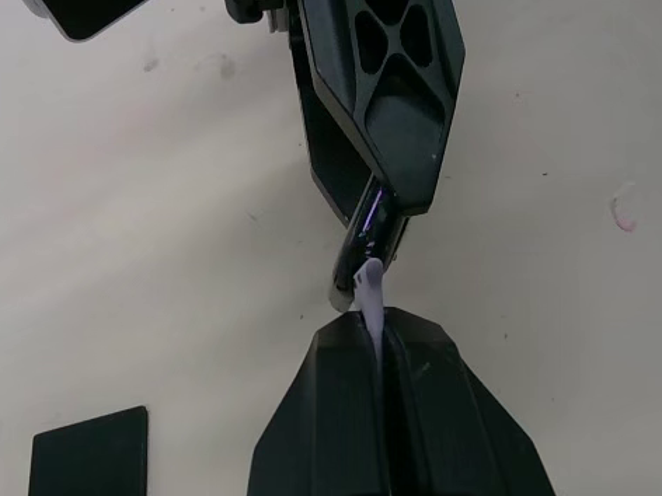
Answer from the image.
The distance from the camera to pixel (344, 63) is 9.5 cm.
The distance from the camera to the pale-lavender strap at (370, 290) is 9.3 cm.
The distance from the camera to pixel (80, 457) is 21.3 cm.
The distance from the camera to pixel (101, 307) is 24.7 cm.
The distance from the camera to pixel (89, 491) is 20.5 cm.
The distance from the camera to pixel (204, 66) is 29.2 cm.
